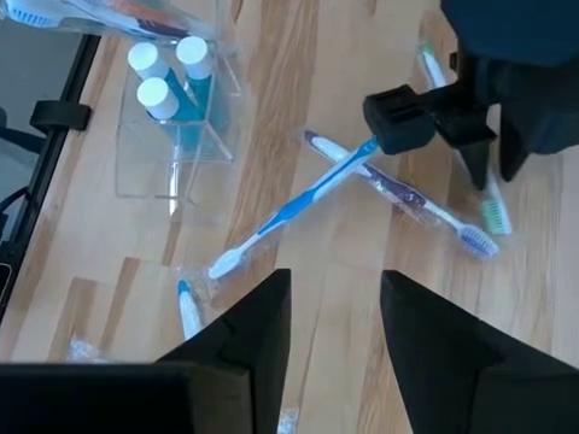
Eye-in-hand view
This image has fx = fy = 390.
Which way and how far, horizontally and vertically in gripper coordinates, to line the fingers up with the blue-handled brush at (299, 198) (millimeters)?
left by 10mm, then down by 41mm
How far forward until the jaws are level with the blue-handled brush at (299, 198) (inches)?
8.3in
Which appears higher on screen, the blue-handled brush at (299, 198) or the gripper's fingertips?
the blue-handled brush at (299, 198)
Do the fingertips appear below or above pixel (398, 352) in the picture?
above
